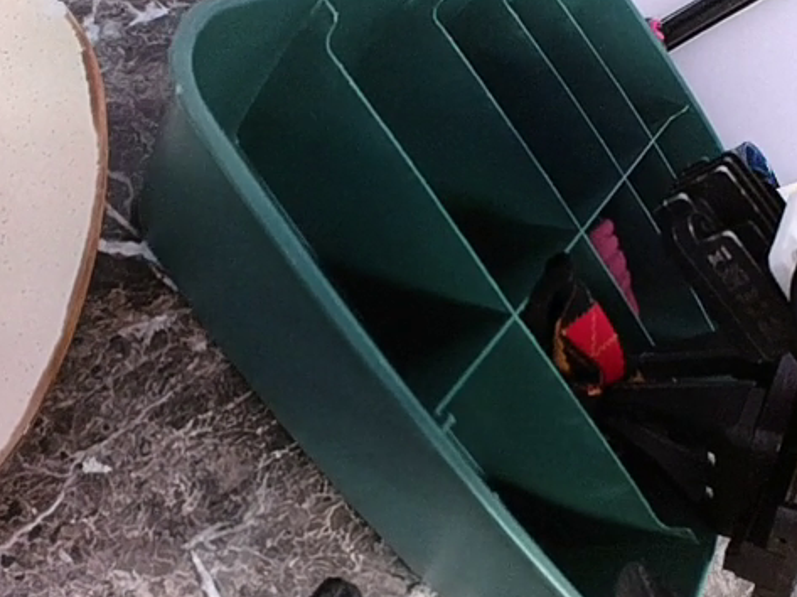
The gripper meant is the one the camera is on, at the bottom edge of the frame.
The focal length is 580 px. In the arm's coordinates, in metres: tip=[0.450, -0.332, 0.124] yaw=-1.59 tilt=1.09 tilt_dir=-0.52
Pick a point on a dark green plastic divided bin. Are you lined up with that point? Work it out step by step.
Dark green plastic divided bin: pixel (354, 267)
Where the gripper would land if it went straight down: (259, 572)
Offset right in the image ≈ 0.010 m
Offset up in the image ≈ 0.101 m
Image right, in the arm's axes = (cos(yaw), sin(yaw)) = (cos(-1.59), sin(-1.59)) = (-0.019, -1.000)
Image up, in the arm's axes = (-sin(yaw), cos(yaw)) = (1.000, -0.019)
Move = offset right · image right + offset up · image up = 0.010 · (-0.019, -1.000) + 0.101 · (1.000, -0.019) = (0.101, -0.012) m
Target = tip + move = (0.450, -0.332) + (0.101, -0.012) = (0.551, -0.344) m
Length of the move = √(0.101² + (-0.012)²) = 0.102 m
Lined up (within 0.02 m)? 0.102 ≥ 0.02, so no
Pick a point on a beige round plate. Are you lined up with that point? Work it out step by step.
Beige round plate: pixel (29, 110)
Where the gripper would land if it went straight down: (259, 572)
Offset right in the image ≈ -0.110 m
Offset up in the image ≈ 0.119 m
Image right, in the arm's axes = (cos(yaw), sin(yaw)) = (cos(-1.59), sin(-1.59)) = (-0.019, -1.000)
Image up, in the arm's axes = (-sin(yaw), cos(yaw)) = (1.000, -0.019)
Move = offset right · image right + offset up · image up = -0.110 · (-0.019, -1.000) + 0.119 · (1.000, -0.019) = (0.121, 0.108) m
Target = tip + move = (0.450, -0.332) + (0.121, 0.108) = (0.571, -0.224) m
Length of the move = √(0.121² + 0.108²) = 0.162 m
Lined up (within 0.02 m)? 0.162 ≥ 0.02, so no
